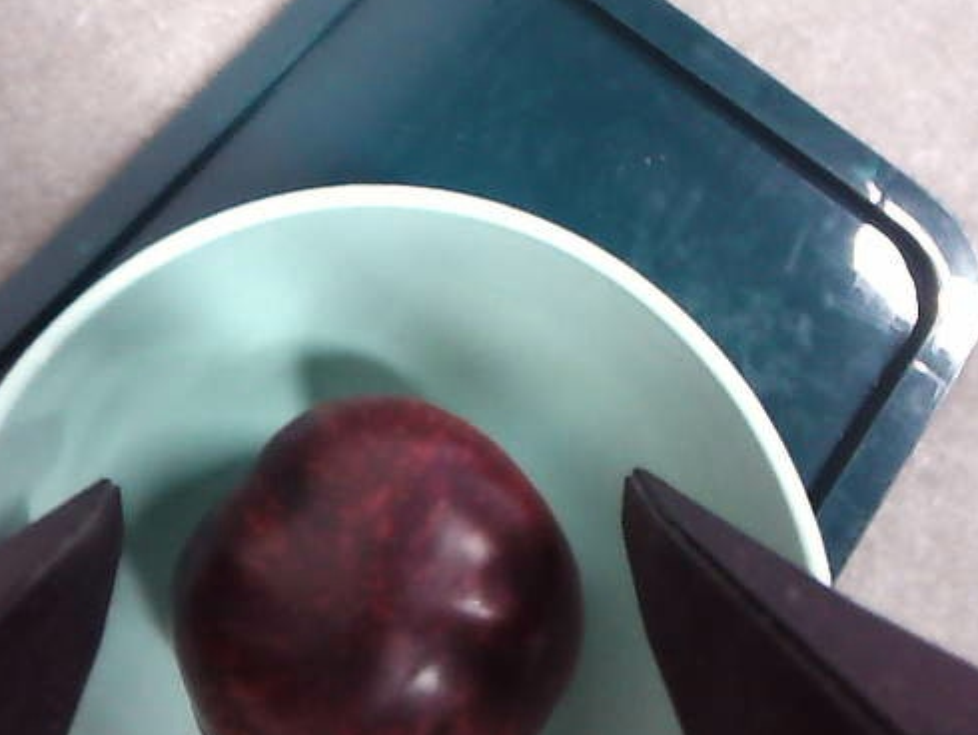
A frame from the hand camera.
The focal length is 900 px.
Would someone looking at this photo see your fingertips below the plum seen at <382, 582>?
no

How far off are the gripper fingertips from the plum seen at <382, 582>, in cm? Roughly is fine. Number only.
1

